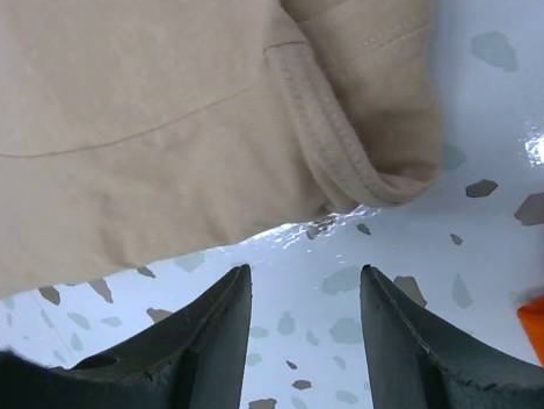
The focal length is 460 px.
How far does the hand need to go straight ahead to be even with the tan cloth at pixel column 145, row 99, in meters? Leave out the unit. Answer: 0.074
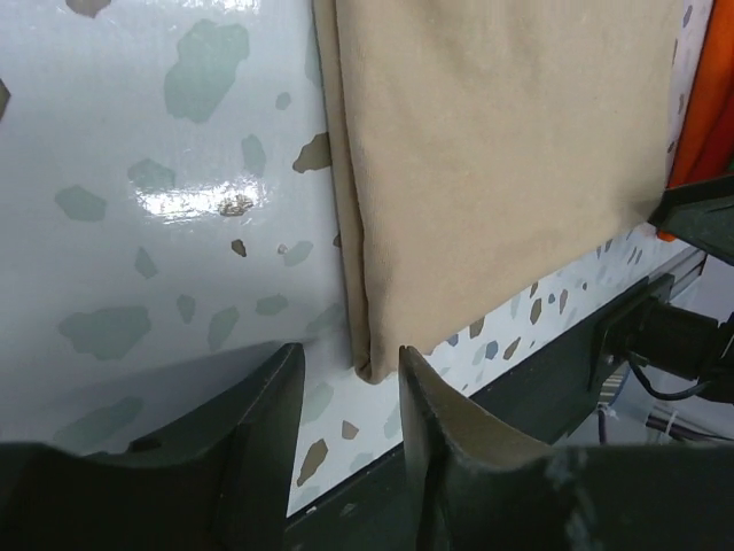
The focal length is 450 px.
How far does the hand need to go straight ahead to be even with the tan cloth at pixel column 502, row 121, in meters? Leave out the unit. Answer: 0.095
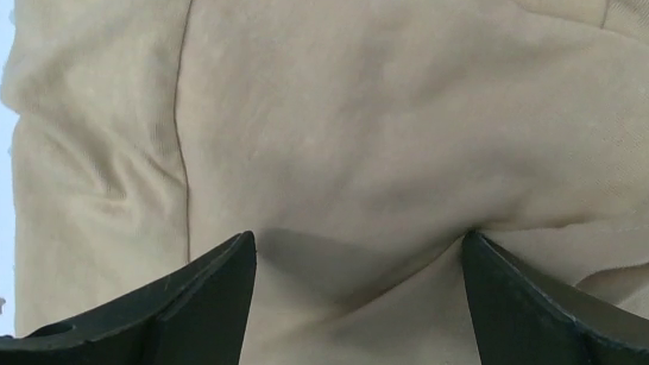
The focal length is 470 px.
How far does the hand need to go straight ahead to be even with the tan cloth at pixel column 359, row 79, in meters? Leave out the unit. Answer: 0.036
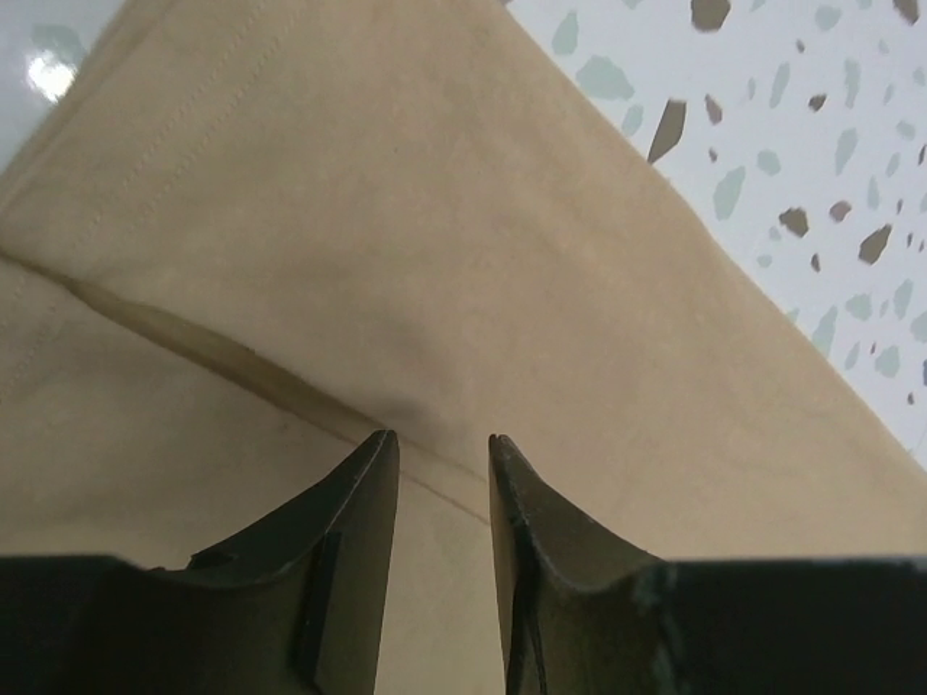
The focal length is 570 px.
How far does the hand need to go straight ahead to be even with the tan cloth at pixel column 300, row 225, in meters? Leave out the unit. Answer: 0.045
